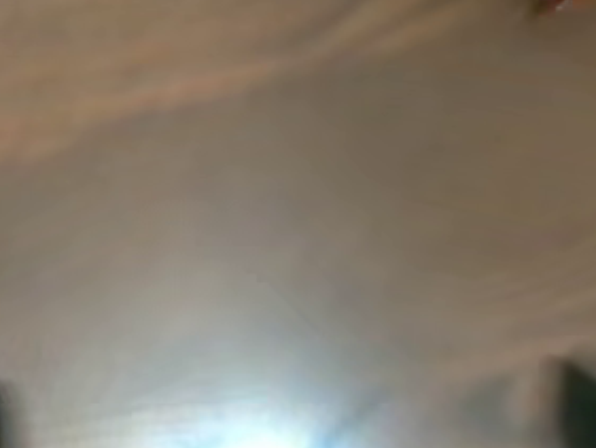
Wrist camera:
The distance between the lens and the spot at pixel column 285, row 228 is 37 centimeters.
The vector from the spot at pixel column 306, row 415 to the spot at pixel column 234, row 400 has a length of 4 centimeters.
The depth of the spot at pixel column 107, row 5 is 38 centimeters.
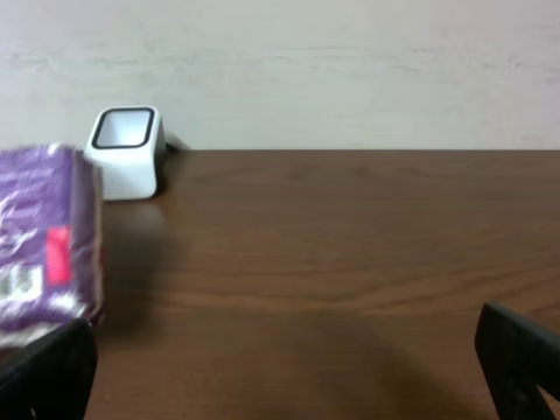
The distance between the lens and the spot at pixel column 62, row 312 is 23 centimeters.
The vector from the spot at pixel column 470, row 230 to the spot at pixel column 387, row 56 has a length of 27 centimeters.
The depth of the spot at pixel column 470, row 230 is 41 centimeters.
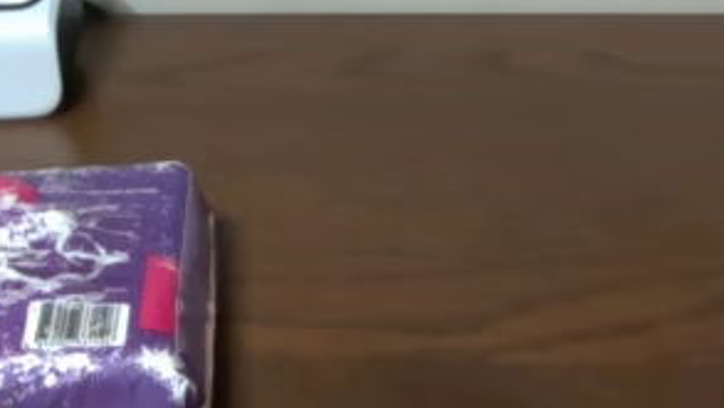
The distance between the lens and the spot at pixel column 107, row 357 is 25 centimeters.
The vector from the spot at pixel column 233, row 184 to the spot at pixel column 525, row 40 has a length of 25 centimeters.
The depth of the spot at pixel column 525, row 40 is 56 centimeters.
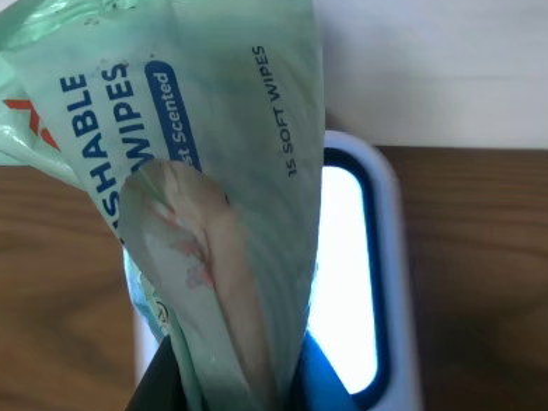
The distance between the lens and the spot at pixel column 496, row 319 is 23 centimeters.
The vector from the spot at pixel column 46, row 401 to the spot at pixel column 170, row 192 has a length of 17 centimeters.
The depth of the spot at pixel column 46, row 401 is 20 centimeters.
